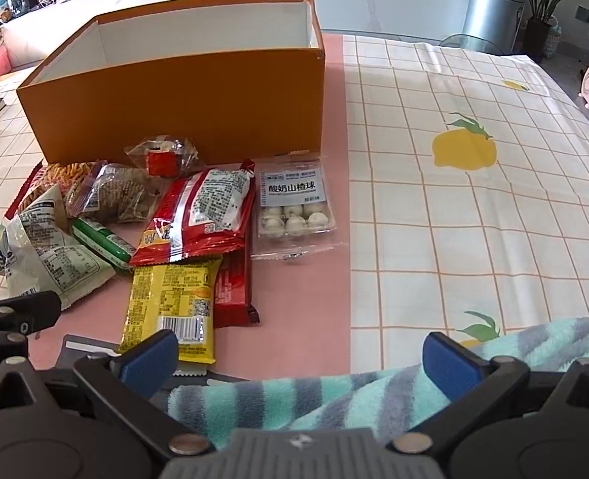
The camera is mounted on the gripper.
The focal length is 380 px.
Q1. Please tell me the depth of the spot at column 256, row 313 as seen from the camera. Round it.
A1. ~26 cm

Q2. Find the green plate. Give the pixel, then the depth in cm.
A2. can't see any green plate

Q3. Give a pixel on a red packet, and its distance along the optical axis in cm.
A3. column 201, row 217, 26 cm

